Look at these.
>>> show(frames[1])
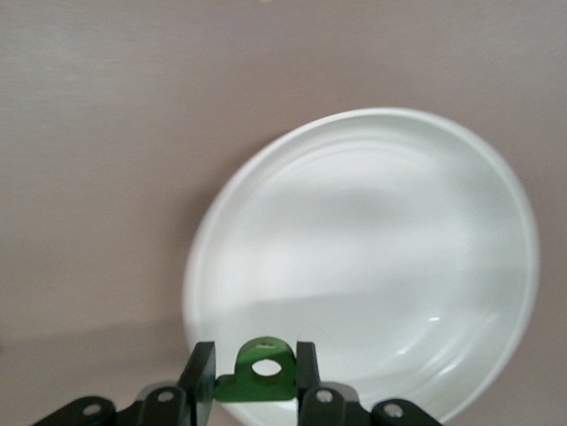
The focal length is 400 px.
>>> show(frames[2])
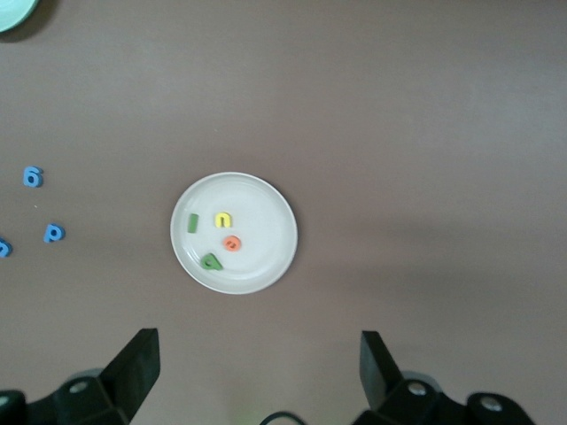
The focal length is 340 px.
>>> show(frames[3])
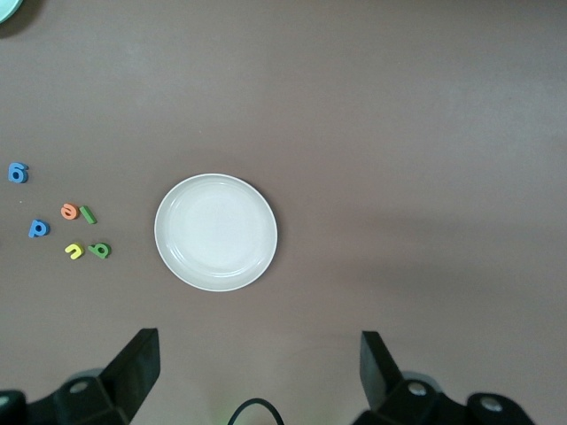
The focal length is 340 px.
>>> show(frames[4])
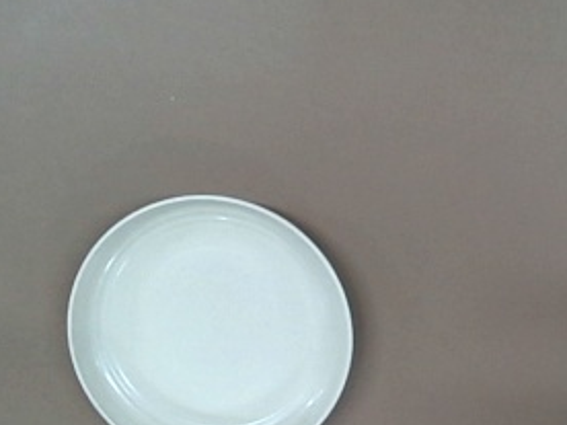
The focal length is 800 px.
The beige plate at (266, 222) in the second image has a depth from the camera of 55.5 cm.
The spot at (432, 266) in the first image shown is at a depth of 24.5 cm.
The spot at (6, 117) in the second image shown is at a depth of 53.1 cm.
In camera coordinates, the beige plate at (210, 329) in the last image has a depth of 58.0 cm.
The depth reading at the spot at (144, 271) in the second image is 58.4 cm.
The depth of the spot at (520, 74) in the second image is 49.9 cm.
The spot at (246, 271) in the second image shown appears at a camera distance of 57.5 cm.
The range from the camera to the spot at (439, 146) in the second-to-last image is 54.0 cm.
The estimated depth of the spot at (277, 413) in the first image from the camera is 23.8 cm.
